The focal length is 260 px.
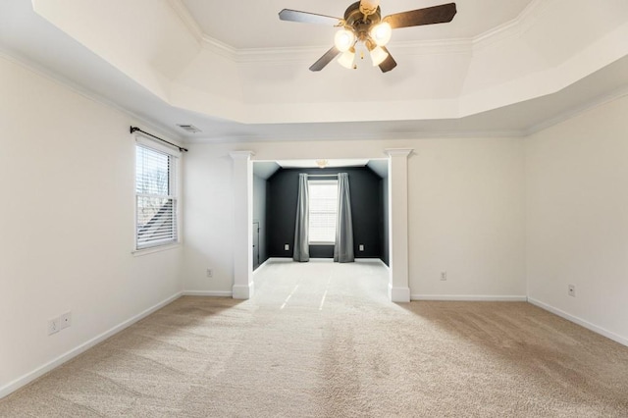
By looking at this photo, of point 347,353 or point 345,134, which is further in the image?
point 345,134

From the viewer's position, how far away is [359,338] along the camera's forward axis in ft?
8.38

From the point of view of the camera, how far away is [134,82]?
2.26 meters

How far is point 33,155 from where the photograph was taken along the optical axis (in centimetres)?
196

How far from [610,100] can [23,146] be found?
4943 millimetres

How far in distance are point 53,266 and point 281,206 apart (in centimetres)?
474

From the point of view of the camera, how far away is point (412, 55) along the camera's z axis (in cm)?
271

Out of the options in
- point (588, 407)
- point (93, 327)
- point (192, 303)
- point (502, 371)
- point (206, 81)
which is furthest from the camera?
point (192, 303)

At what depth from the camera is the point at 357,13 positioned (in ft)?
5.48

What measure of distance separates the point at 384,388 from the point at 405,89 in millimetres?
2907

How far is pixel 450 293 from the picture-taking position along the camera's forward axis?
3.60 metres

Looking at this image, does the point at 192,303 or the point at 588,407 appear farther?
the point at 192,303

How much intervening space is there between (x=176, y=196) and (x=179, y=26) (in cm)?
215

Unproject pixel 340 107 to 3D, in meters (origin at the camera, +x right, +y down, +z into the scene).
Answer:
(0.32, -1.22, 3.16)

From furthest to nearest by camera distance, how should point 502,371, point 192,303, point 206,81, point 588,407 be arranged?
1. point 192,303
2. point 206,81
3. point 502,371
4. point 588,407

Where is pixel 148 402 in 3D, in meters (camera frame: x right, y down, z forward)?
(-1.06, 1.25, 1.70)

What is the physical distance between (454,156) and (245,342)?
11.3 ft

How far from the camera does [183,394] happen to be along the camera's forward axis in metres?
1.77

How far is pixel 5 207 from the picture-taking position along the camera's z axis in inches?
70.6

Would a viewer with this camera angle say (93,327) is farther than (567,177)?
No

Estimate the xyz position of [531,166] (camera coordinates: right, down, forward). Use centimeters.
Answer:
(285, -56, 346)

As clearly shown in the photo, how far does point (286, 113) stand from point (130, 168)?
1844 mm

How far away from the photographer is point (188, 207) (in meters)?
3.84
